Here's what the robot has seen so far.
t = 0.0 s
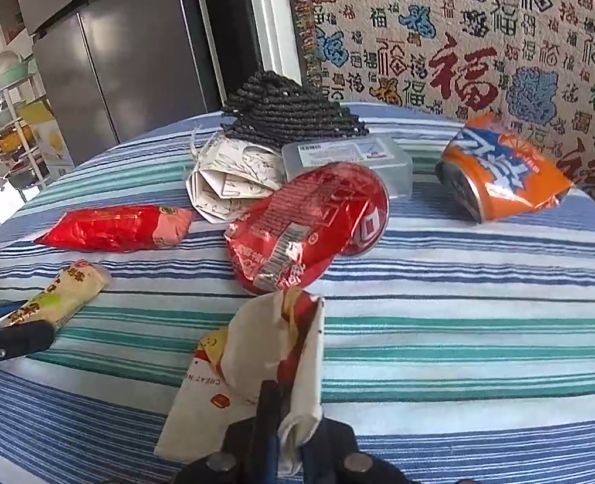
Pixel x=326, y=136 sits 282 millimetres from the camera.
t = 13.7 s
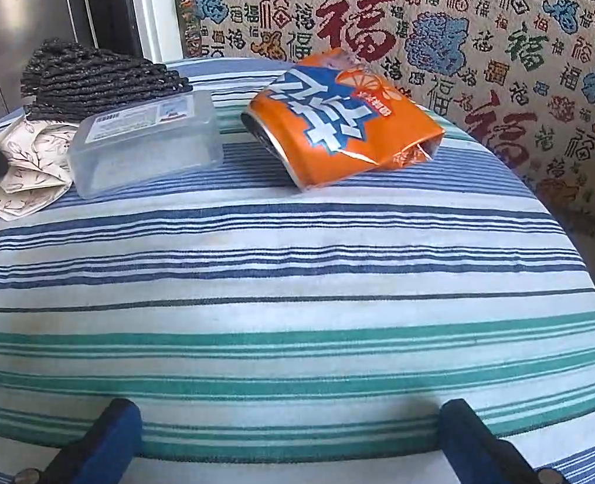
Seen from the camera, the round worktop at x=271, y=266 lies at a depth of 151 millimetres.
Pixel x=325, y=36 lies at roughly 488 millimetres from the camera.
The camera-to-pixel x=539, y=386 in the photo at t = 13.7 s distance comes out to 111 millimetres.
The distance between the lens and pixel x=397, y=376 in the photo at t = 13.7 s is 117 millimetres.
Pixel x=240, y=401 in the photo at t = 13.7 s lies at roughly 109 millimetres from the camera.
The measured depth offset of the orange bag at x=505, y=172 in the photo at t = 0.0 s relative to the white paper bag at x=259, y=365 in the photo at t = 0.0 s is 72 millimetres.
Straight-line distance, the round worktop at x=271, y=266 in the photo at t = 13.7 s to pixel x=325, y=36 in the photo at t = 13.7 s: 473 millimetres.
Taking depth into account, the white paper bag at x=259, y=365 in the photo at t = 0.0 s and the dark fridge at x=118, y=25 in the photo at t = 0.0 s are 930 millimetres apart.
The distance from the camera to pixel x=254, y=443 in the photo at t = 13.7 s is 99 millimetres.
